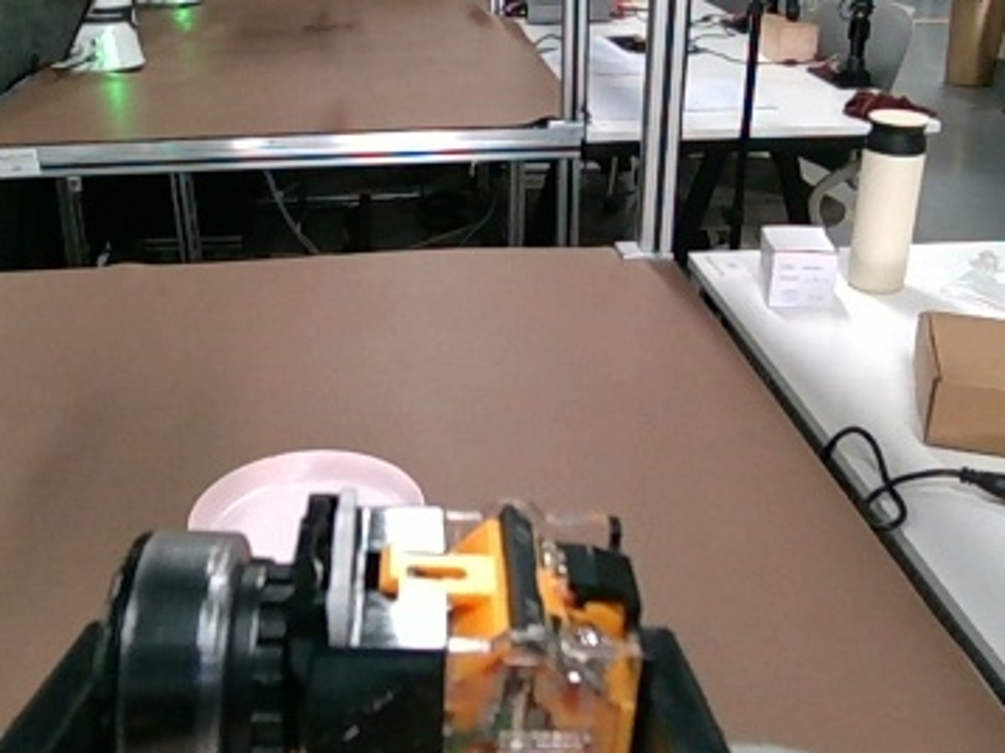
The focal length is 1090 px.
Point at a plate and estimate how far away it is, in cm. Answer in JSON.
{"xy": [259, 501], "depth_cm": 88.7}
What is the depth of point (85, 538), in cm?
85.4
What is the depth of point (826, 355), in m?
1.155
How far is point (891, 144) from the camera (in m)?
1.251
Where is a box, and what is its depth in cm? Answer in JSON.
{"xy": [795, 248], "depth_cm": 128.3}
